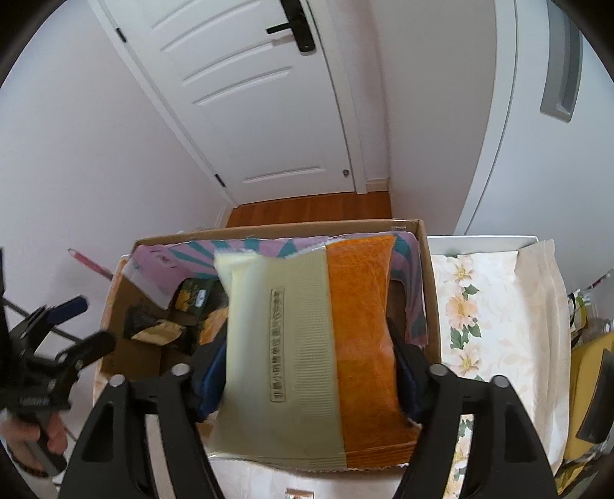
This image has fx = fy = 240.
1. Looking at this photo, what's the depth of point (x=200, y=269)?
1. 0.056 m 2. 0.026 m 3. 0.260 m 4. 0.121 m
3.
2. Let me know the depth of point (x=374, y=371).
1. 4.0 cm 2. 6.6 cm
2.
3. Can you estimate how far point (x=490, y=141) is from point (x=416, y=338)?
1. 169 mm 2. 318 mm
1.
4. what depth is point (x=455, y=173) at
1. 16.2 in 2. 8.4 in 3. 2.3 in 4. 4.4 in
2.
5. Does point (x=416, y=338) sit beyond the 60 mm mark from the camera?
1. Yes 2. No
1.
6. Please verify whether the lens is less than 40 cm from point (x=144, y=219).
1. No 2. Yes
1.
